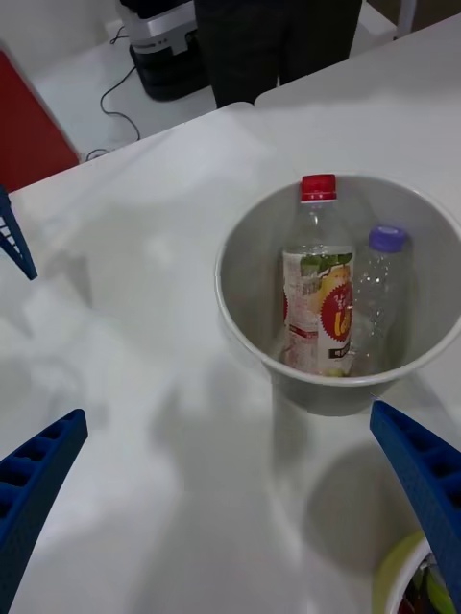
Check which of the spot at (41, 254) and the spot at (115, 398) is farther from the camera. Answer in a sentence. From the camera's viewpoint, the farther of the spot at (41, 254) and the spot at (115, 398) is the spot at (41, 254).
What's the z-distance of the spot at (107, 578) from the camera (inches)? Answer in a sentence. The distance from the camera to the spot at (107, 578) is 17.1 in.
Which is more close to camera, the spot at (309, 422) or the spot at (87, 66)? Answer in a sentence. Comparing how far the spot at (309, 422) and the spot at (87, 66) are from the camera, the nearer is the spot at (309, 422).
Checking: how far is the spot at (255, 35) from my camera right now (inches)? Answer in a sentence. The range from the camera to the spot at (255, 35) is 32.9 in.
how far away is the spot at (359, 498) from the camera in this shot
(in inches) Answer in a sentence. The camera is separated from the spot at (359, 498) by 16.7 in.
distance the spot at (107, 578) and the spot at (359, 498)
(in inches) Answer in a sentence. The straight-line distance between the spot at (107, 578) and the spot at (359, 498) is 12.1 in.
I want to know how far the spot at (41, 254) is from the spot at (255, 35). (in inches) Answer in a sentence. From the spot at (41, 254) to the spot at (255, 35) it is 26.4 in.
How far from the spot at (115, 398) is the spot at (309, 422) (inches)? Answer in a sentence. The spot at (309, 422) and the spot at (115, 398) sit about 10.7 in from each other.
